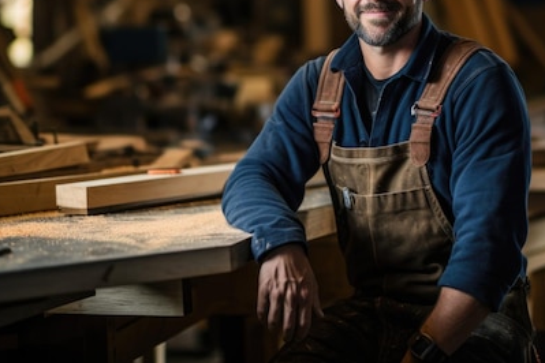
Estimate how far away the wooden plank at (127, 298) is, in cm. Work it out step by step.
Edges: (48, 311), (186, 311)
Actual size ≈ 31.4 cm
Apparent size = 186 - 48 = 138 px
Focal length ≈ 1110 px
Depth = focal length * actual size / apparent size = 1110 * 31.4 / 138 = 252.6 cm
